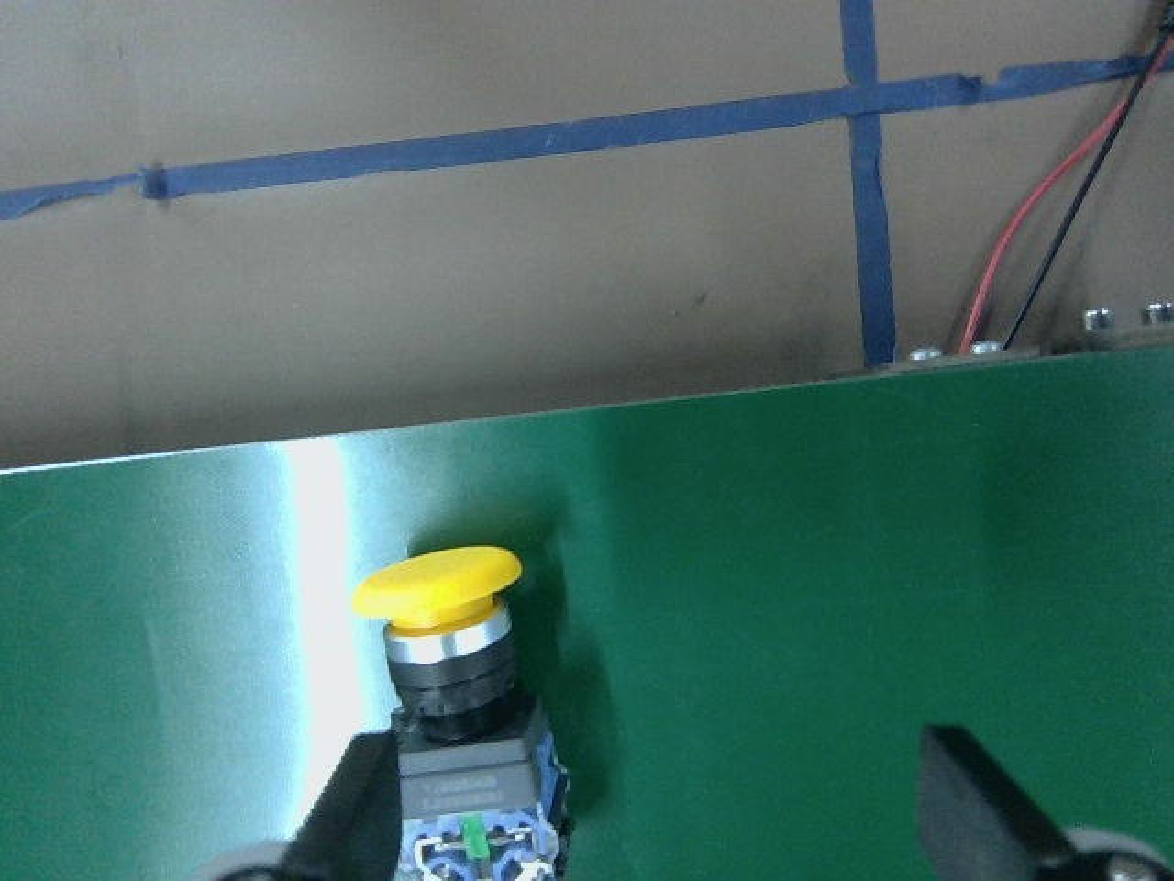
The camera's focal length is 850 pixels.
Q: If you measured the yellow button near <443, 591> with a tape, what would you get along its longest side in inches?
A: The longest side of the yellow button near <443, 591> is approximately 1.6 inches.
